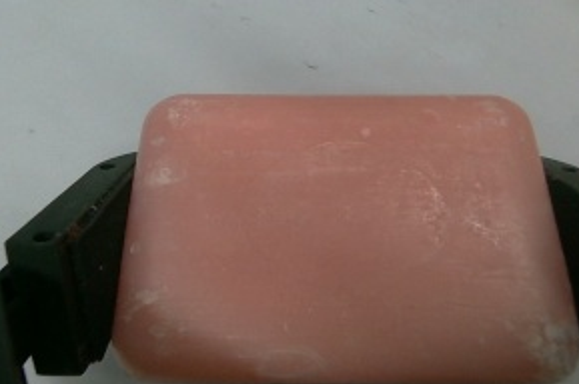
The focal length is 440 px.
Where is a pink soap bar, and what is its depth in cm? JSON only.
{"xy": [343, 255], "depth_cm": 6.9}
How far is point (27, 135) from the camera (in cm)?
11.4
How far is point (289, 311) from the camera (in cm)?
6.7
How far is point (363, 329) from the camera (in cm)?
6.5
